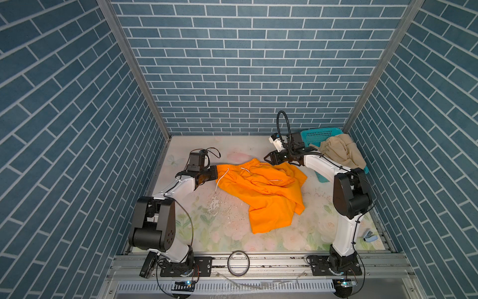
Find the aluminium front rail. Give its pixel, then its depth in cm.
(260, 277), 73.4 cm
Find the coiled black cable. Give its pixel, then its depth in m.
(245, 271), 0.733 m
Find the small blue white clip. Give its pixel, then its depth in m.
(369, 237), 0.809 m
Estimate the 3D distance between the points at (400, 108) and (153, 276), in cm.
124.9
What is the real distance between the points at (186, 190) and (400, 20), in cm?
110.4
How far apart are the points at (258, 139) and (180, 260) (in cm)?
82.6
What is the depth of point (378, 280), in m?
0.77
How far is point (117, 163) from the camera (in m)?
0.80
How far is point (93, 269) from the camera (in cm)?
67.4
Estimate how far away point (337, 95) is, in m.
1.05
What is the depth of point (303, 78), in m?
0.97
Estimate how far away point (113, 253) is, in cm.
77.0
